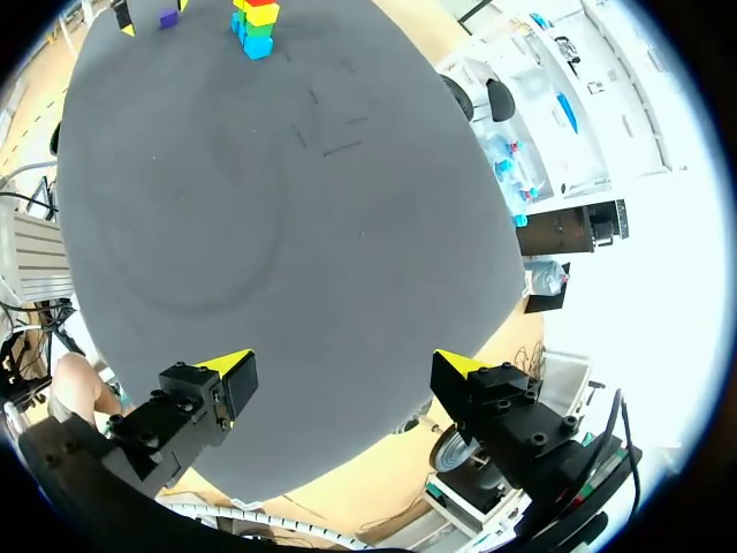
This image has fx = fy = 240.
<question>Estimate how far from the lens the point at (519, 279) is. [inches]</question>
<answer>16.4in</answer>
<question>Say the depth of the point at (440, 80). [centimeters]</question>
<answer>35.0cm</answer>
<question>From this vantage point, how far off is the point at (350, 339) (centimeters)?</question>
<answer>27.8cm</answer>
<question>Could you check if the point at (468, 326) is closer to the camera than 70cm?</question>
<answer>yep</answer>
